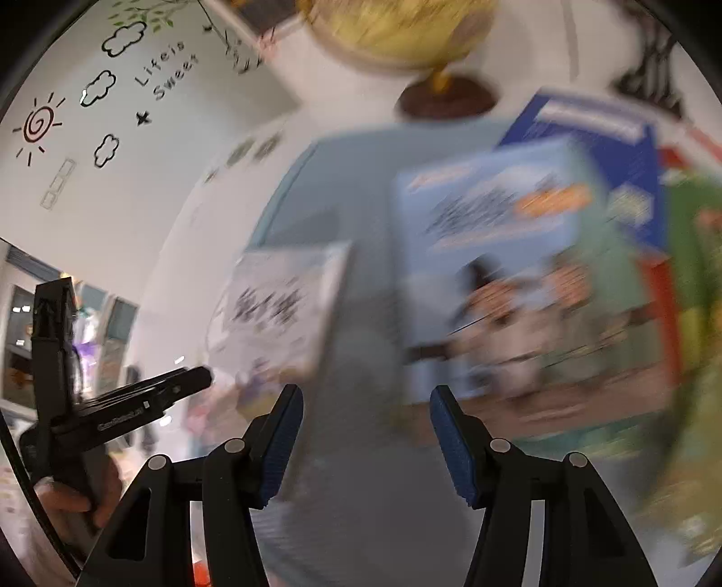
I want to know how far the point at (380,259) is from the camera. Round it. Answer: 0.20m from the camera.
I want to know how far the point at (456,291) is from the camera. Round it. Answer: 0.17m from the camera.
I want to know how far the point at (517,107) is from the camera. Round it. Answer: 0.20m from the camera.
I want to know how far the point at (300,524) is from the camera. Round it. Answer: 0.17m from the camera.
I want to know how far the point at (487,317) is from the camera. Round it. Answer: 0.16m from the camera.
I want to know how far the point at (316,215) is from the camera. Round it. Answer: 0.25m from the camera.
